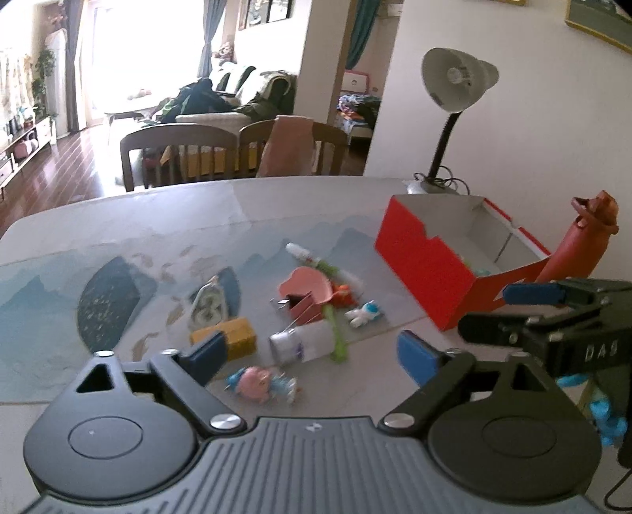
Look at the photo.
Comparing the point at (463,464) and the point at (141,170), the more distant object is the point at (141,170).
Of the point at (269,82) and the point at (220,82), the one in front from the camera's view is the point at (269,82).
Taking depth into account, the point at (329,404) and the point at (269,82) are 6.6 feet apart.
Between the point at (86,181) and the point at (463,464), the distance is 9.9 feet.
